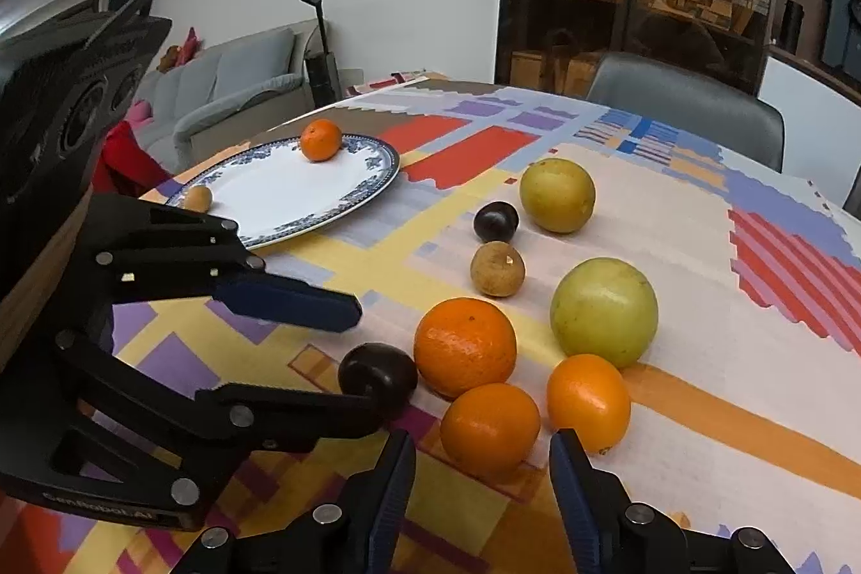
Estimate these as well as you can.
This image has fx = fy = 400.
- Which is the shorter object by length in real life, the green-yellow fruit at (556, 188) or the small orange at (492, 425)?
[A] the green-yellow fruit
[B] the small orange
- [B]
- If the small orange at (492, 425) were slid to the green-yellow fruit at (556, 188), which way would it move in the image, down or up?
[A] up
[B] down
- [A]
- Imagine the robot picked up the small orange at (492, 425) and placed it at the green-yellow fruit at (556, 188). Would it have moved the object closer to the camera or farther from the camera?
[A] farther
[B] closer
- [A]
